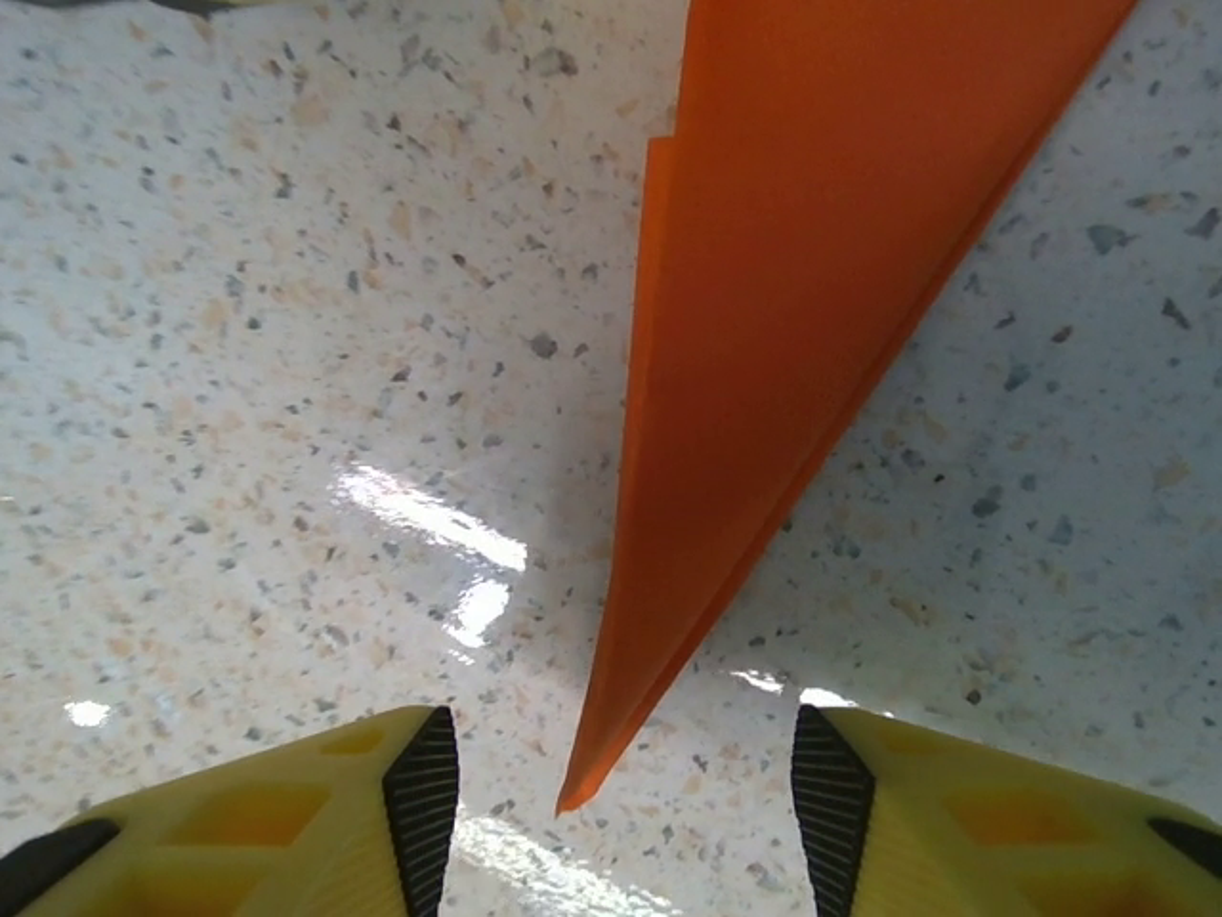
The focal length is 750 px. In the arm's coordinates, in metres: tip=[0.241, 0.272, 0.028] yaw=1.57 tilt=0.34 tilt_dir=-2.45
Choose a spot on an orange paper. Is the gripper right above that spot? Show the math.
Orange paper: pixel (854, 134)
Going straight down, the gripper lands at: (647, 686)
Offset right in the picture ~ 0.025 m
Offset up in the picture ~ 0.073 m
Picture right, in the arm's axes = (cos(yaw), sin(yaw)) = (cos(1.57), sin(1.57)) = (0.001, 1.000)
Picture up, in the arm's axes = (-sin(yaw), cos(yaw)) = (-1.000, 0.001)
Move = offset right * picture right + offset up * picture up = 0.025 * (0.001, 1.000) + 0.073 * (-1.000, 0.001) = (-0.073, 0.025) m
Target = tip + move = (0.241, 0.272) + (-0.073, 0.025) = (0.168, 0.297) m
Length of the move = sqrt((-0.073)**2 + 0.025**2) = 0.077 m
Lined up (within 0.02 m)? 0.077 >= 0.02, so no
